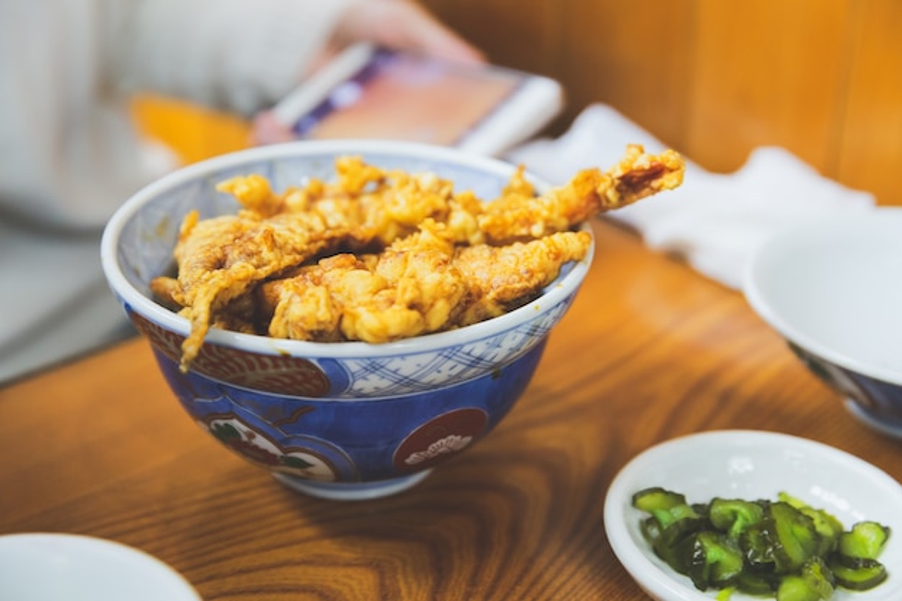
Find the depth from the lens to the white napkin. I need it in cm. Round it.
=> 64cm
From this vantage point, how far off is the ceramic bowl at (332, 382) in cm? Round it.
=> 40cm
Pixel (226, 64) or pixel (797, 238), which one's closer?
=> pixel (797, 238)
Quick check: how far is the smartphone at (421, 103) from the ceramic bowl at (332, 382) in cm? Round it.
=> 34cm
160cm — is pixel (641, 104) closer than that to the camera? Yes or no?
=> yes
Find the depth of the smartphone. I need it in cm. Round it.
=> 72cm
